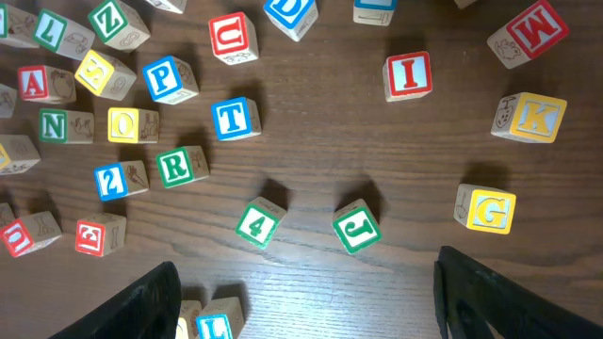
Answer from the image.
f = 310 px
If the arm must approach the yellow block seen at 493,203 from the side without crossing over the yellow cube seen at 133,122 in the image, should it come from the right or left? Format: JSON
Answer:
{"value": "right"}
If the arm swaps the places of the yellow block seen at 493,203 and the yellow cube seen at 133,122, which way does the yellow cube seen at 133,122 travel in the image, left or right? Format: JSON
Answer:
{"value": "right"}
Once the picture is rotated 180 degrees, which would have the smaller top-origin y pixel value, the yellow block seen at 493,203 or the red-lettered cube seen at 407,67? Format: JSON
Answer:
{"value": "the yellow block"}
